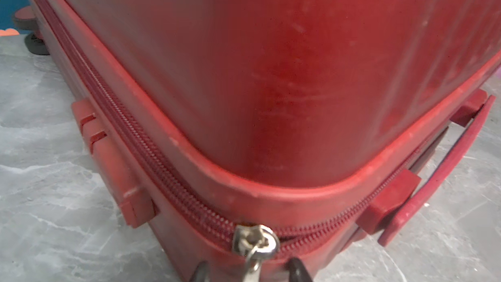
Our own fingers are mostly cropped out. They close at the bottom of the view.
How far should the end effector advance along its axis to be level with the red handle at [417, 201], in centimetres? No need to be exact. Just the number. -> 4
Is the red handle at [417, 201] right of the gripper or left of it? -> right
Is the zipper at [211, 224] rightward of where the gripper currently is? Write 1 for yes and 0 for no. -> 0
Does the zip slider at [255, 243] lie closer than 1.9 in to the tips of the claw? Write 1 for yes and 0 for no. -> 1
